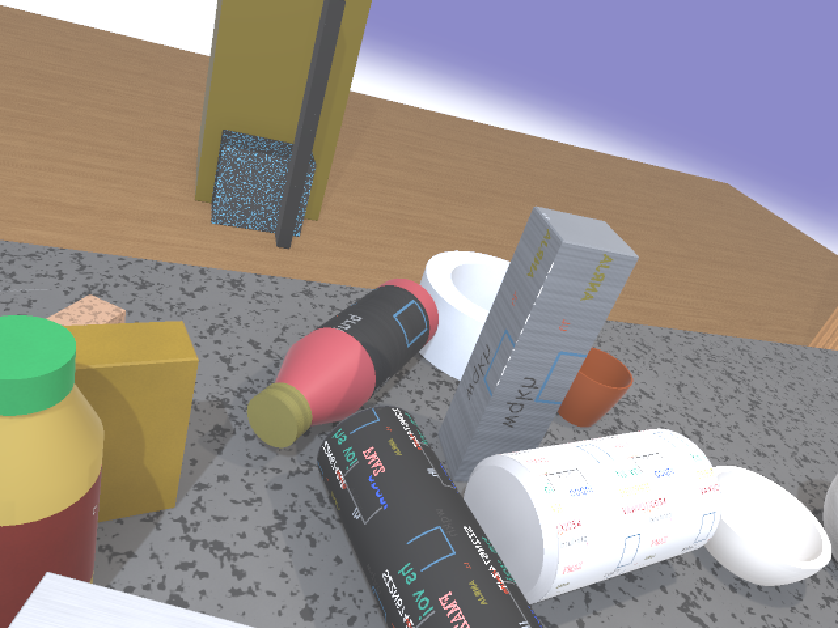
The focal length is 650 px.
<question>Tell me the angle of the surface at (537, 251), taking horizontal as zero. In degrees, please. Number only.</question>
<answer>90</answer>
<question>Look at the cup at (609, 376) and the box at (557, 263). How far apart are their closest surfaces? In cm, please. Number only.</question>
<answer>5.6</answer>
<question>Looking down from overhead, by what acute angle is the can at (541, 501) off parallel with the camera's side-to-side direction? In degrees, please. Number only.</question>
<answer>28</answer>
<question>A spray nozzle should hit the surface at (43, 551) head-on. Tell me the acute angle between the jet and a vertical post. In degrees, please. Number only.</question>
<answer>90</answer>
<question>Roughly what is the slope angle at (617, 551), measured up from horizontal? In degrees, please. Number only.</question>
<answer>71</answer>
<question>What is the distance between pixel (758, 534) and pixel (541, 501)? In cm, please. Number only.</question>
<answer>20.6</answer>
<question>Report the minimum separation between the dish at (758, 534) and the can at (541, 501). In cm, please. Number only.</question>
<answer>2.1</answer>
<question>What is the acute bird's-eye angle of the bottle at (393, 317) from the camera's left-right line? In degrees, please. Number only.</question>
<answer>64</answer>
